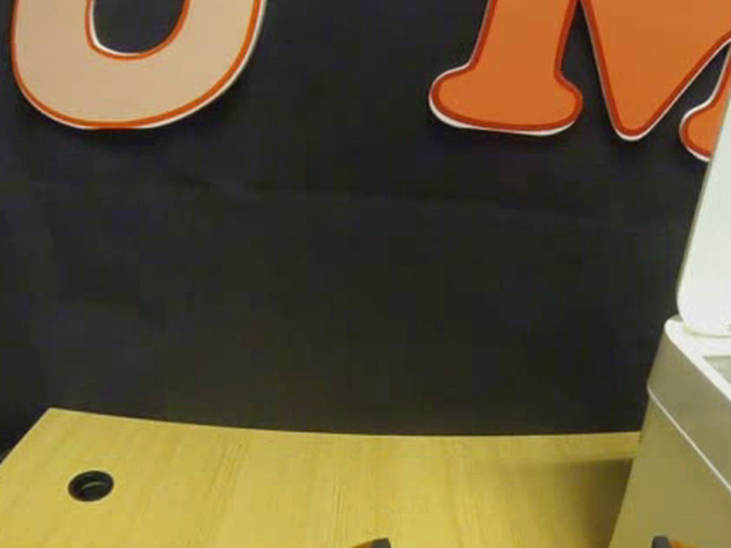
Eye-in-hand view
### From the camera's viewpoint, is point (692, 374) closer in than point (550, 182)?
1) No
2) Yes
2

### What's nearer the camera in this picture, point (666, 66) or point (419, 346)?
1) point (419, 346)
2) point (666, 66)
2

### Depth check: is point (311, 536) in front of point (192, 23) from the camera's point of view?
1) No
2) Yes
1

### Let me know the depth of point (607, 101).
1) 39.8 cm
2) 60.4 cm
1

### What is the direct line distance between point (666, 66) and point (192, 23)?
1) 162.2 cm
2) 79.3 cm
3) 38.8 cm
3

